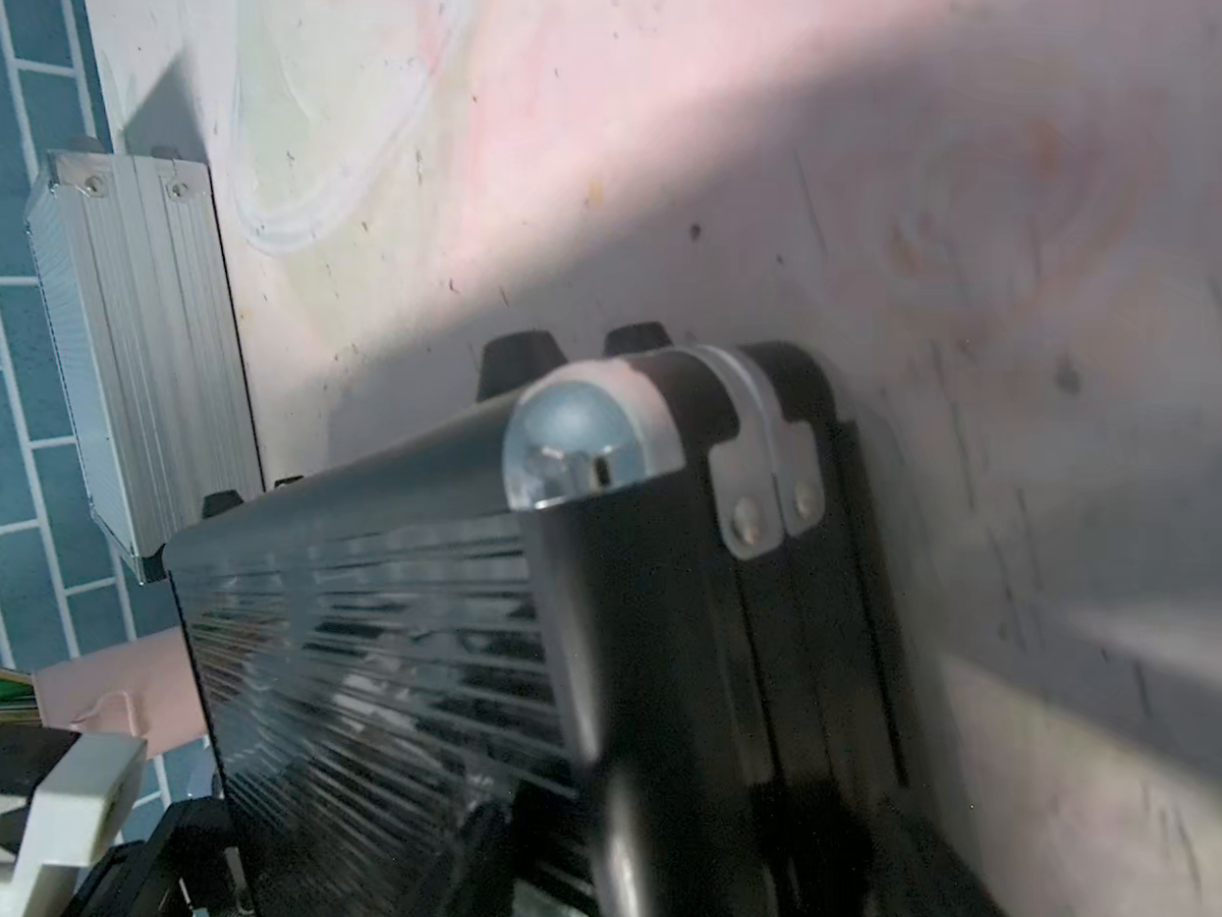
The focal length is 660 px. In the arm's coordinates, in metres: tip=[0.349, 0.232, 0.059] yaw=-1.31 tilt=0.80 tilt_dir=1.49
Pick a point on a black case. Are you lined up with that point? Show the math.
Black case: at (552, 628)
Where the gripper would land if lowered vertically: (699, 817)
Offset right in the picture ≈ -0.007 m
Offset up in the picture ≈ 0.032 m
Picture right, in the arm's axes = (cos(yaw), sin(yaw)) = (cos(-1.31), sin(-1.31)) = (0.258, -0.966)
Picture up, in the arm's axes = (-sin(yaw), cos(yaw)) = (0.966, 0.258)
Move = offset right × picture right + offset up × picture up = -0.007 × (0.258, -0.966) + 0.032 × (0.966, 0.258) = (0.029, 0.015) m
Target = tip + move = (0.349, 0.232) + (0.029, 0.015) = (0.378, 0.247) m
Distance to move = √(0.029² + 0.015²) = 0.033 m
Lined up (within 0.02 m)? 0.033 ≥ 0.02, so no
